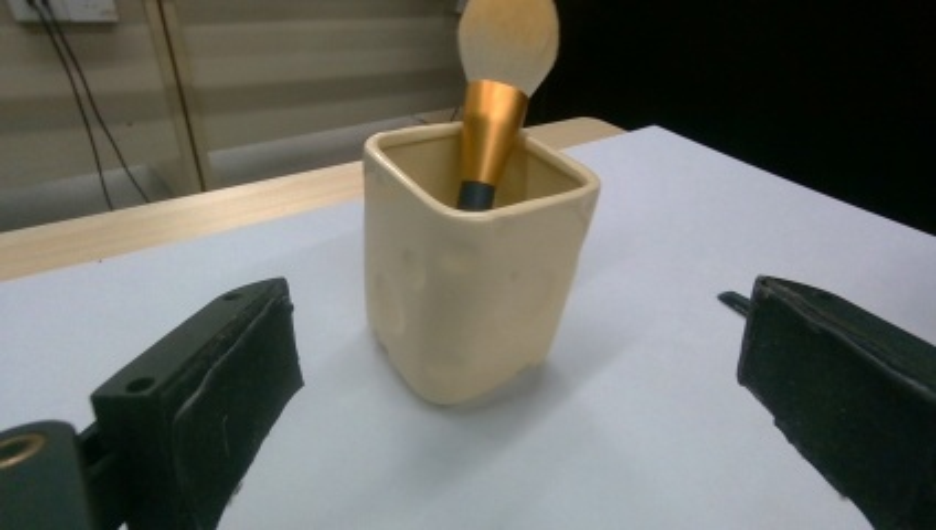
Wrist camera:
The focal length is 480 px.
the gold ferrule size along longest axis ... 45 mm.
shallower of the cream square cup and the brush ... The cream square cup.
width of the gold ferrule in scene ... 23 mm.
